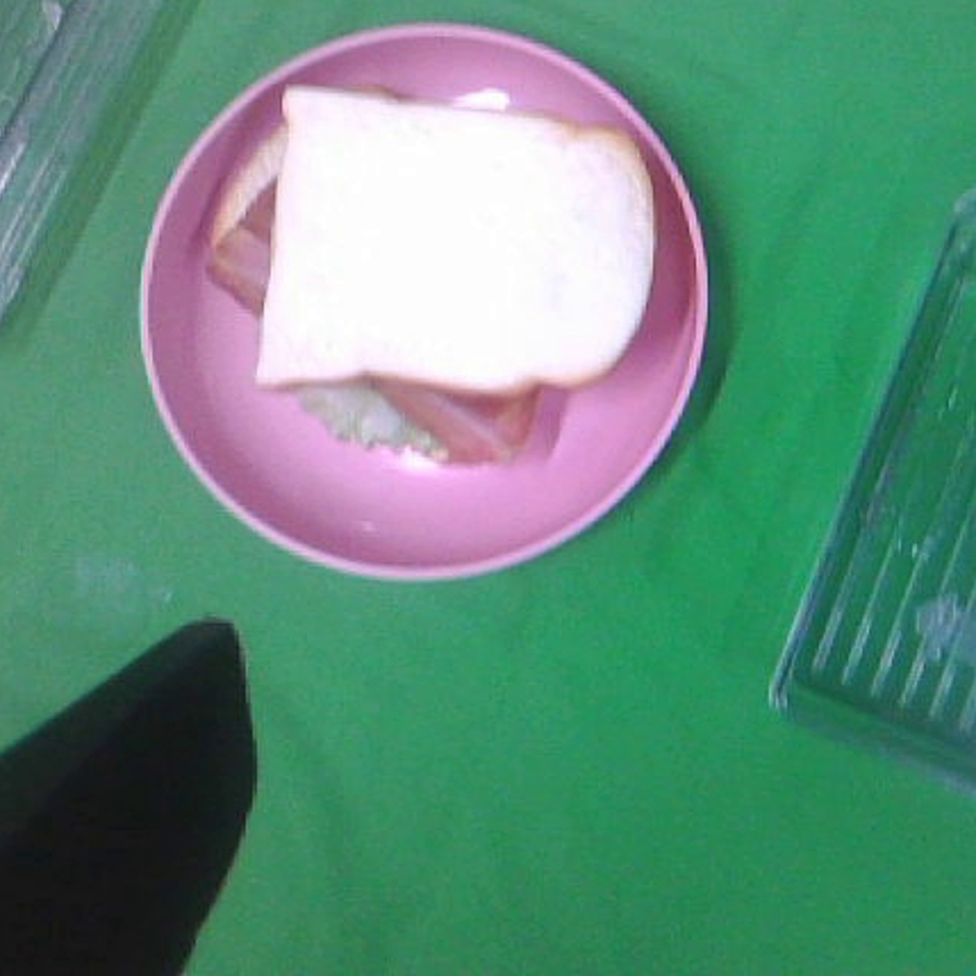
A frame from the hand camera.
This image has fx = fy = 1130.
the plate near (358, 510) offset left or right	left: 97 millimeters
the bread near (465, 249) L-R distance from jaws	left: 52 millimeters
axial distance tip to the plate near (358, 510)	279 millimeters
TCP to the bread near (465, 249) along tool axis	275 millimeters
